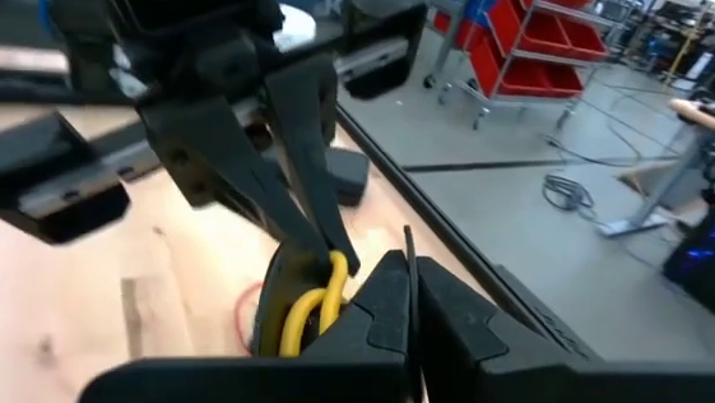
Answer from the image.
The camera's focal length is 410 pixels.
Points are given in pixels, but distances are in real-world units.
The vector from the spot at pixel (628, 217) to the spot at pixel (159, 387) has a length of 118.3 inches.
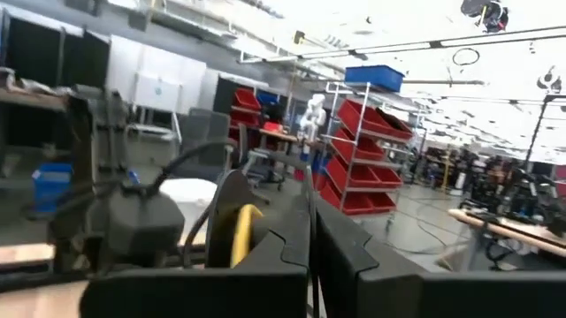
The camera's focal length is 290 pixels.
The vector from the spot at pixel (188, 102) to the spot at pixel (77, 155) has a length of 176.3 inches.
